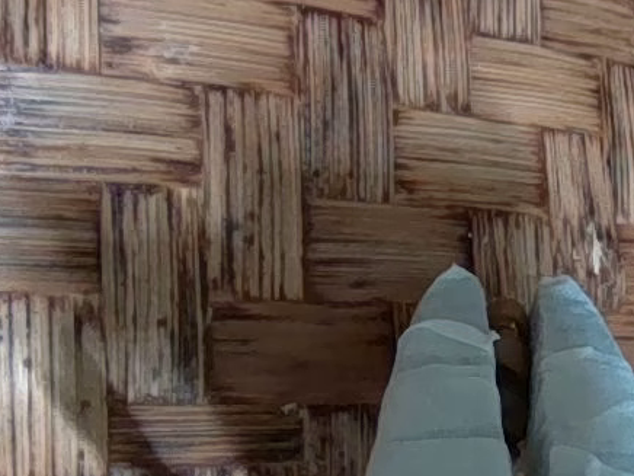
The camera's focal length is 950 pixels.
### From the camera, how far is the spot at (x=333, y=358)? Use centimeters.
13.0

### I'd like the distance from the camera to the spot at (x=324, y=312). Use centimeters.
13.0

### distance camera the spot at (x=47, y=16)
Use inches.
4.8

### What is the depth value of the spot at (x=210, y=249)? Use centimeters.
12.5

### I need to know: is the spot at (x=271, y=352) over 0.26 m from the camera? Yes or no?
no

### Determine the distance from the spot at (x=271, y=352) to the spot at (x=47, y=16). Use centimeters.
4.9

